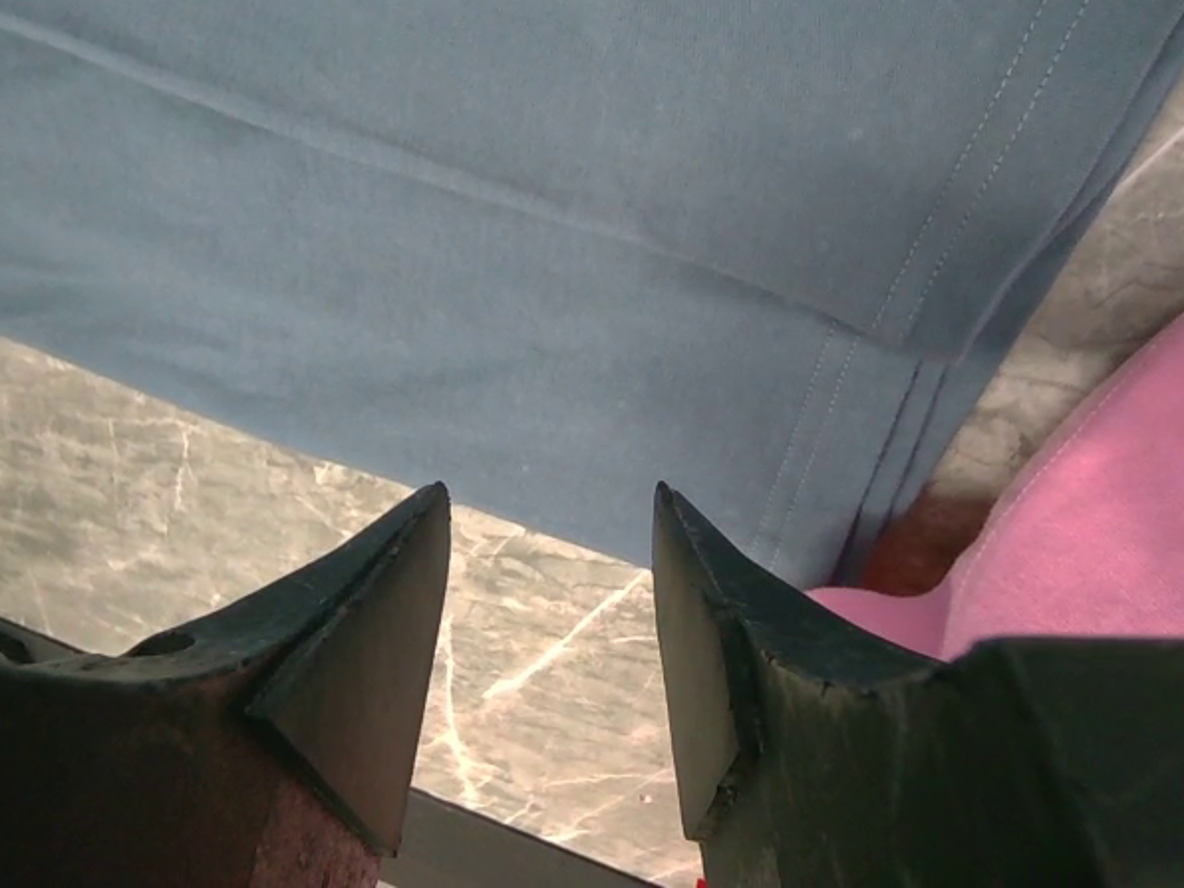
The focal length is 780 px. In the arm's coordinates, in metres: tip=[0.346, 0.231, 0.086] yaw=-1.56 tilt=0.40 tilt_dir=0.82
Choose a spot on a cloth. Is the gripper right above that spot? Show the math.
Cloth: pixel (553, 223)
Going straight down, the gripper lands at: (634, 334)
Gap right in the picture ≈ -0.022 m
Gap up in the picture ≈ 0.027 m
Picture right, in the arm's axes = (cos(yaw), sin(yaw)) = (cos(-1.56), sin(-1.56)) = (0.011, -1.000)
Picture up, in the arm's axes = (-sin(yaw), cos(yaw)) = (1.000, 0.011)
Move = gap right × picture right + gap up × picture up = -0.022 × (0.011, -1.000) + 0.027 × (1.000, 0.011) = (0.027, 0.022) m
New position = tip + move = (0.346, 0.231) + (0.027, 0.022) = (0.373, 0.253) m
Distance to move = √(0.027² + 0.022²) = 0.035 m
Lined up (within 0.02 m)? 0.035 ≥ 0.02, so no
